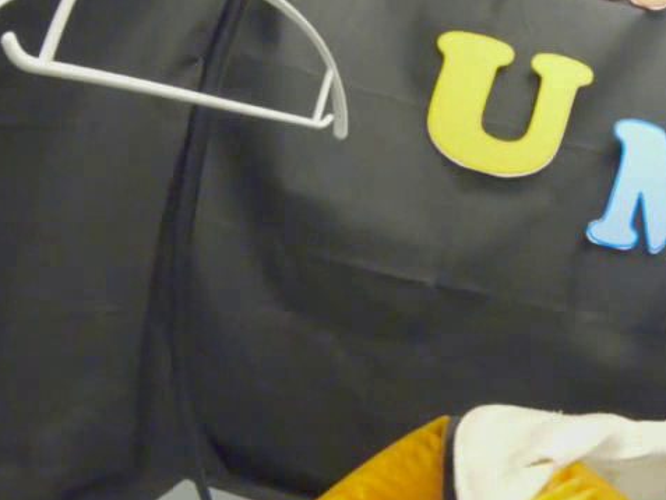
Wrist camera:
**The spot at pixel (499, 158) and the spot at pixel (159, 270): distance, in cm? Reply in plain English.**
A straight line from the spot at pixel (499, 158) to the spot at pixel (159, 270) would be 81.8 centimeters long.

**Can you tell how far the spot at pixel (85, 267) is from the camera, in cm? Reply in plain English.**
Measured from the camera, the spot at pixel (85, 267) is 81.4 centimeters away.

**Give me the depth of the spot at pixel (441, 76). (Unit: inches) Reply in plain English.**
Along the camera's viewing axis, the spot at pixel (441, 76) is 32.3 inches out.

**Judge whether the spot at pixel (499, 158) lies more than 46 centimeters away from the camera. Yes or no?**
yes

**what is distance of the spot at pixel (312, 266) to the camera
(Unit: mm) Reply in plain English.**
The estimated depth of the spot at pixel (312, 266) from the camera is 920 millimeters.

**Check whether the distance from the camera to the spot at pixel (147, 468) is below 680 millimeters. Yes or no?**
no

